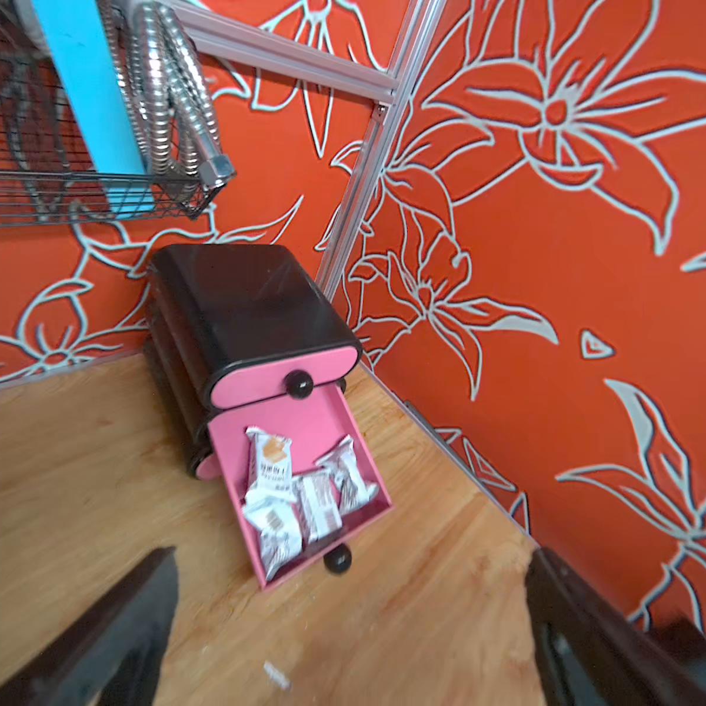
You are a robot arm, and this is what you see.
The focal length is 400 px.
jaw tips to the white packet at [272, 462] forward along the gripper's pointing direction: 10.5 inches
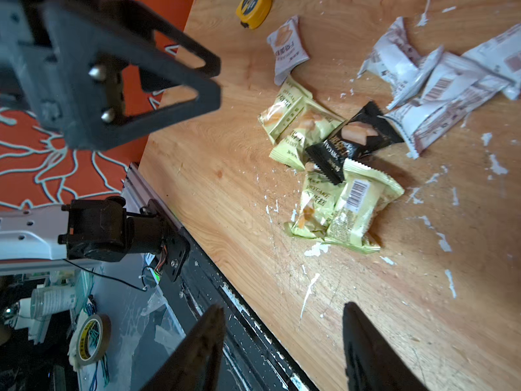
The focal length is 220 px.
jaw tips to the black packet at [370, 133] forward along the gripper's pointing direction: 5.7 inches
